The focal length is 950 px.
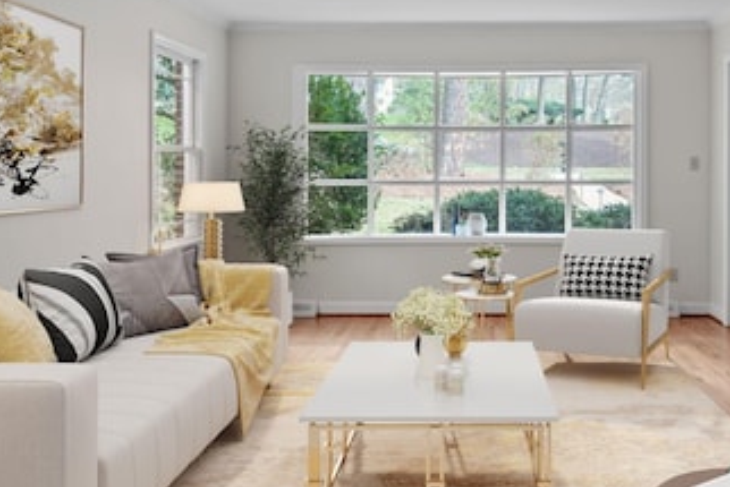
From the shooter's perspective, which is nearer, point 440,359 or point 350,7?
point 440,359

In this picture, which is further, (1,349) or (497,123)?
(497,123)

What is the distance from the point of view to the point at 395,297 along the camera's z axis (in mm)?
8276

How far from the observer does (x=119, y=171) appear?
5781mm

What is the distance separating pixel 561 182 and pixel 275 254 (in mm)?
2547

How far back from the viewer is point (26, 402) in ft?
8.89

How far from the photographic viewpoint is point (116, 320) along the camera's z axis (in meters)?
4.54

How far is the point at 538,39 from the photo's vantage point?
7.98 m

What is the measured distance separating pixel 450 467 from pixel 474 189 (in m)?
4.51

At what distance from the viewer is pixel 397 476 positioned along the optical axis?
3.99 m

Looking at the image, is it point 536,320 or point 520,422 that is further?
point 536,320

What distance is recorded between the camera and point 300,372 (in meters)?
5.98

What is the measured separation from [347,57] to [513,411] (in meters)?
5.35

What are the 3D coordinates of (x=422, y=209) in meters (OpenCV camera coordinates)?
(0.52, -0.30, 8.36)

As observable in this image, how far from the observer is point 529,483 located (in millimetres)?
3860

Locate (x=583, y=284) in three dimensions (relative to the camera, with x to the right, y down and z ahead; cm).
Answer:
(143, 27, 609)

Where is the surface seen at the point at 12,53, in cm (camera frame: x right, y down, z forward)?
(-159, -87, 442)

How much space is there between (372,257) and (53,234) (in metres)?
3.71

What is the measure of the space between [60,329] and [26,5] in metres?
1.58

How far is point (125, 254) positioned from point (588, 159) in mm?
4357

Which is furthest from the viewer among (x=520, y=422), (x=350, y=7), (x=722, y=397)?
(x=350, y=7)

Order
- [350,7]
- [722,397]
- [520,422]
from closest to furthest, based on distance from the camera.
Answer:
[520,422] → [722,397] → [350,7]

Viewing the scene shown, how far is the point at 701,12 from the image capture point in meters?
7.22
